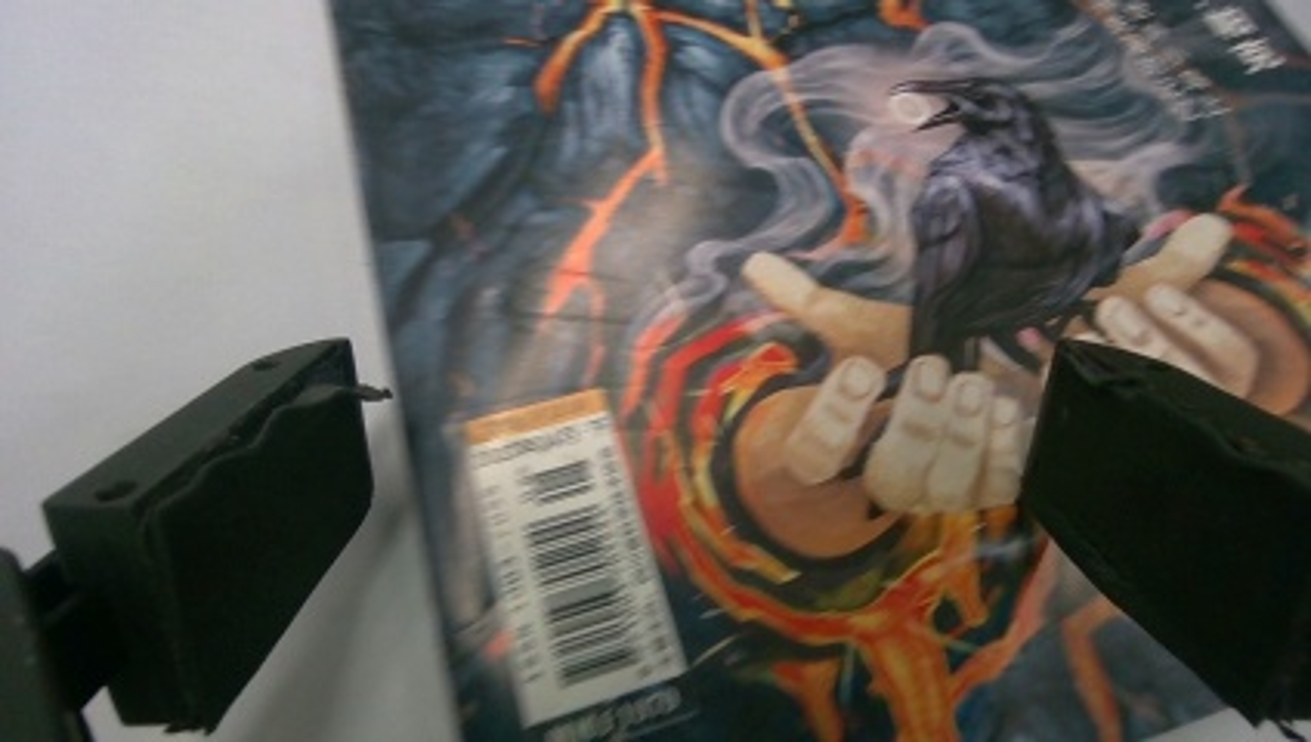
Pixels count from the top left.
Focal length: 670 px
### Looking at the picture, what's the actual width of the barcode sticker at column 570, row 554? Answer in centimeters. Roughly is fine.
2 cm.

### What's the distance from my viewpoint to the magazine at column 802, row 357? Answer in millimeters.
100 mm.

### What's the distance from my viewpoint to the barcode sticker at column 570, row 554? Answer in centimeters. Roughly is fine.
9 cm.

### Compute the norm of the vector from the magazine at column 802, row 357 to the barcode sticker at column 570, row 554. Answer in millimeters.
44 mm.

